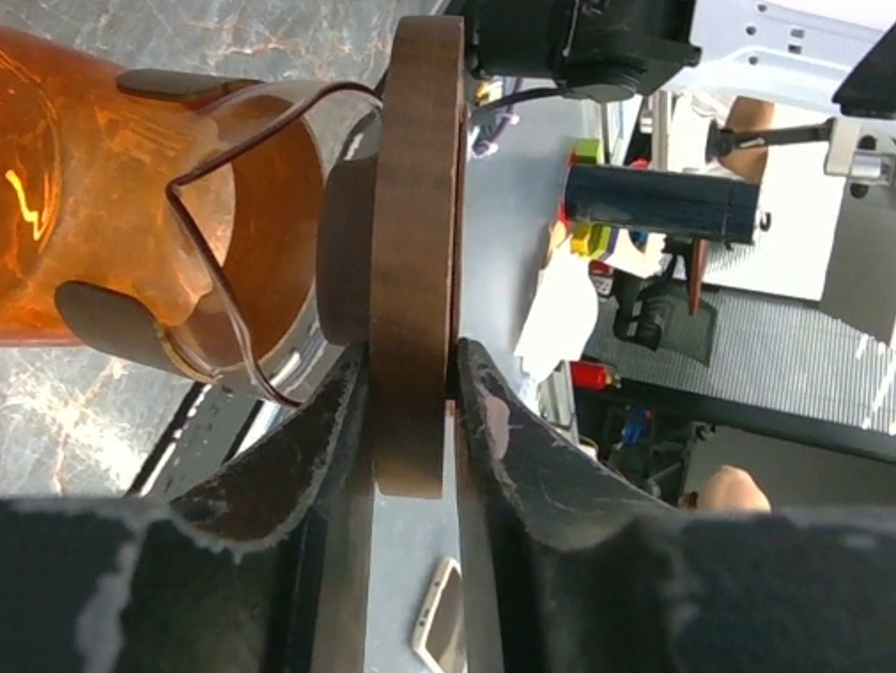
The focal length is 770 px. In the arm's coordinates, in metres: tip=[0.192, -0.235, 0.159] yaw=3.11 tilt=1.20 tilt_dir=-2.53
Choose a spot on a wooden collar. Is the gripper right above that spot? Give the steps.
Wooden collar: pixel (418, 209)
Spot straight below the gripper: (294, 328)
Offset right in the image ≈ -0.015 m (measured parallel to the ground, though from here the point appears right of the landing spot)
Offset up in the image ≈ 0.032 m
Image right, in the arm's axes = (cos(yaw), sin(yaw)) = (cos(3.11), sin(3.11)) = (-1.000, 0.032)
Image up, in the arm's axes = (-sin(yaw), cos(yaw)) = (-0.032, -1.000)
Move = offset right * image right + offset up * image up = -0.015 * (-1.000, 0.032) + 0.032 * (-0.032, -1.000) = (0.014, -0.032) m
New position = tip + move = (0.192, -0.235) + (0.014, -0.032) = (0.206, -0.267) m
Distance to move = sqrt(0.014^2 + (-0.032)^2) = 0.035 m
Lined up (within 0.02 m)? 0.035 >= 0.02, so no
